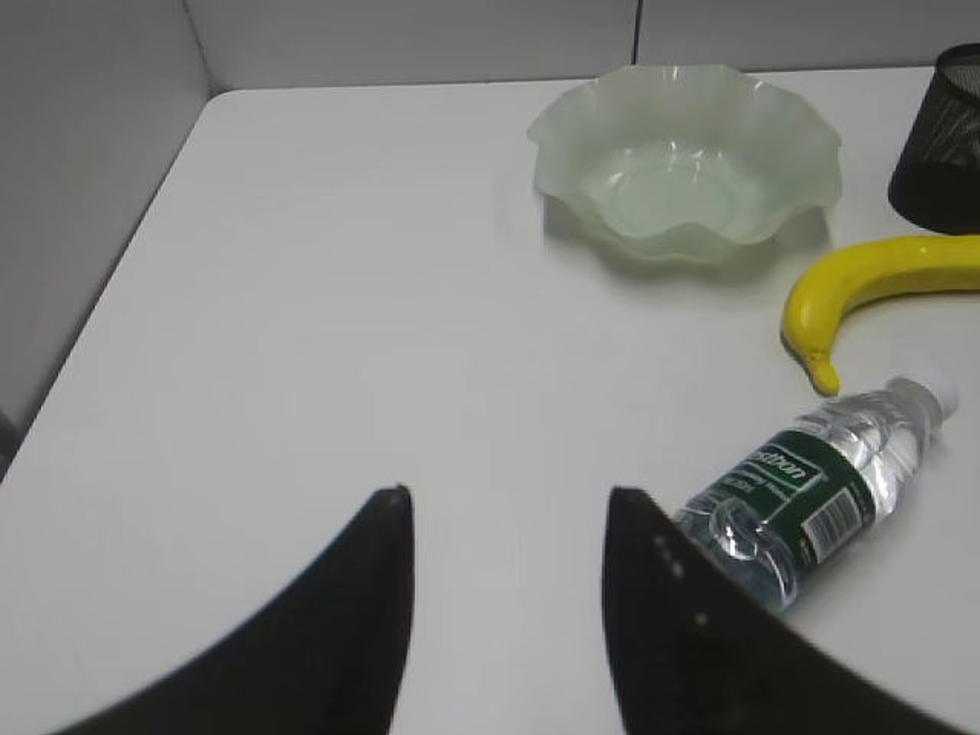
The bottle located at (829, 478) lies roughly twenty-six centimetres from the fingertips.
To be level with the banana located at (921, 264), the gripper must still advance thirty-six centimetres.
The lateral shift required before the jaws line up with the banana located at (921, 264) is twenty-six centimetres to the right.
